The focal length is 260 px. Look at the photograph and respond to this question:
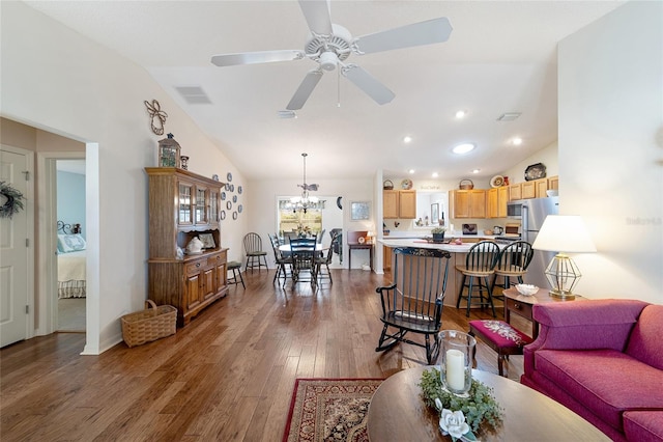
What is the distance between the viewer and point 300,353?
103 inches

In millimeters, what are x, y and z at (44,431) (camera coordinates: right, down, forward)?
(-1821, 1329, 1668)

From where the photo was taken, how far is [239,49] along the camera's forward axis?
104 inches

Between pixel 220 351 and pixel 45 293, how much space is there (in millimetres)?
2211

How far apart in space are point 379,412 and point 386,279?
15.2ft

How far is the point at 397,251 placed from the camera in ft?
9.57

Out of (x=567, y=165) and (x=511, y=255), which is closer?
(x=567, y=165)

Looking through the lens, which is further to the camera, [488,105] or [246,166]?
[246,166]

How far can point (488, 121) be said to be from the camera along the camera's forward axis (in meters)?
4.32

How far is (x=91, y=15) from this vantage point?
2.28m

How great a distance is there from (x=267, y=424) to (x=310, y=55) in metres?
2.37

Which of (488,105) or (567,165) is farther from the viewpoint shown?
(488,105)

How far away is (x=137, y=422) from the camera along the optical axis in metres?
1.73

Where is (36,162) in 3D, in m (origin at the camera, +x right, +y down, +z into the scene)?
(-3.29, -0.65, 2.94)

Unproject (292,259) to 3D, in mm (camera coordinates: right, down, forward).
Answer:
(-736, 736, 4992)

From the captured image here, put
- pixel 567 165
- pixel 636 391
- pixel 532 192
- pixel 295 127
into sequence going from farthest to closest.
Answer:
pixel 532 192, pixel 295 127, pixel 567 165, pixel 636 391

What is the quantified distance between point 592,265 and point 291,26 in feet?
11.5

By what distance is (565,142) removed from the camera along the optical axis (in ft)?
8.70

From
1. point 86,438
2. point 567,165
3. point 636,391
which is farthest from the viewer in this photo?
point 567,165

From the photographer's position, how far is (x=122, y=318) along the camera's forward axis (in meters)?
2.85

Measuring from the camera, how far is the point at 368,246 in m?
6.79

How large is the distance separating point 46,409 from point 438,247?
4.36 m

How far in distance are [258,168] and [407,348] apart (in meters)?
5.06
